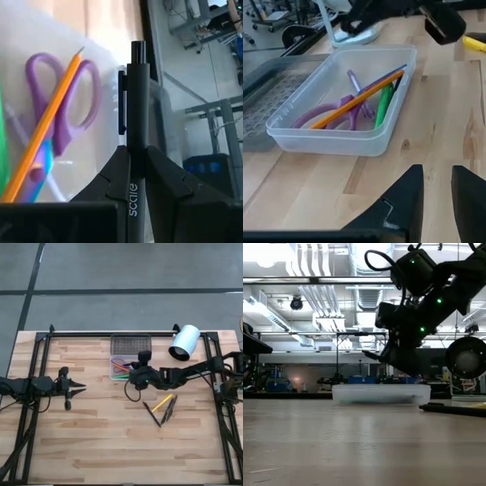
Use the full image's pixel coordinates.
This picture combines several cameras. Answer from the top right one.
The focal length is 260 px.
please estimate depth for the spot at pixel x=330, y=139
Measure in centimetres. Roughly 26.7 centimetres.
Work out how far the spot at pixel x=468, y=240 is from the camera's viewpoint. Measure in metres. Approximately 0.076 metres.
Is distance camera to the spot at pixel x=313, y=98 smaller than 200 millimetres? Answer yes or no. no
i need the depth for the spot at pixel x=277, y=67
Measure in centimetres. It's 49.6 centimetres away.
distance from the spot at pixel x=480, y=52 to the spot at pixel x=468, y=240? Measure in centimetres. Roughly 39.2 centimetres in a straight line.
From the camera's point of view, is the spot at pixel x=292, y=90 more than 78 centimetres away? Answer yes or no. no
